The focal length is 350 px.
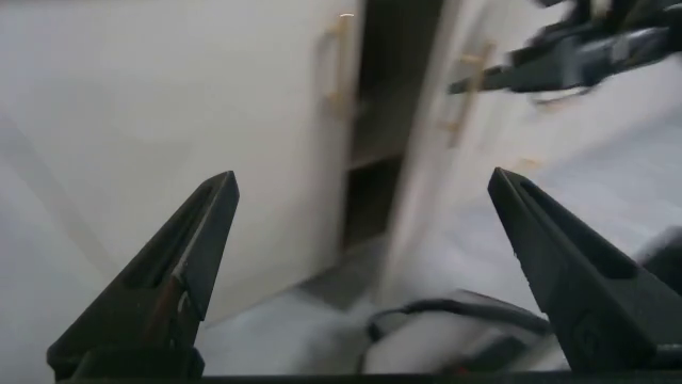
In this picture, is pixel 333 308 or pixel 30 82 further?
pixel 333 308

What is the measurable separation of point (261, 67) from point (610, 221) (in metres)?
1.308

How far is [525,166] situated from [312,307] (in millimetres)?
717

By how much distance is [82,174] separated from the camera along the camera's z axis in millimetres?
364

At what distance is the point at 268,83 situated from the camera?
0.405 metres

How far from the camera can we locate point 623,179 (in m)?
1.312

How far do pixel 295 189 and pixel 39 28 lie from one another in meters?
0.363

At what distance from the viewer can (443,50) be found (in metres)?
0.502

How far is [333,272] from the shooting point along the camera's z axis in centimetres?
98.0

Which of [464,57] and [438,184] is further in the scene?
[438,184]

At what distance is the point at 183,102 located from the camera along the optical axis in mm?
367

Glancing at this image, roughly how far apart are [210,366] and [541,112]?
0.969m

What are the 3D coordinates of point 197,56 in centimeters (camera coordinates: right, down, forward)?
(-14.4, -14.1, 34.5)

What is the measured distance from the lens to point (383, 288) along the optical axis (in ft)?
3.150

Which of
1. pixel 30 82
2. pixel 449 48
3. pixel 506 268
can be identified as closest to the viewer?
pixel 30 82

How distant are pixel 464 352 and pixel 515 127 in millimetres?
499

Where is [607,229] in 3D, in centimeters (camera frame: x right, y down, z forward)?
(89.3, 10.9, 114.8)

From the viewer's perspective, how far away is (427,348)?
0.615 meters

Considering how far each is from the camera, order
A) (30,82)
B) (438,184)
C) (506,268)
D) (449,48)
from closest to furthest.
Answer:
(30,82)
(449,48)
(438,184)
(506,268)

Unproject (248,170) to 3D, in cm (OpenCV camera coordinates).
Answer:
(-12.7, -3.7, 47.9)

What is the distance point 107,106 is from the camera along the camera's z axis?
331mm

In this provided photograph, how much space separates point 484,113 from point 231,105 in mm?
503

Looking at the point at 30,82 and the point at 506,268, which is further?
the point at 506,268
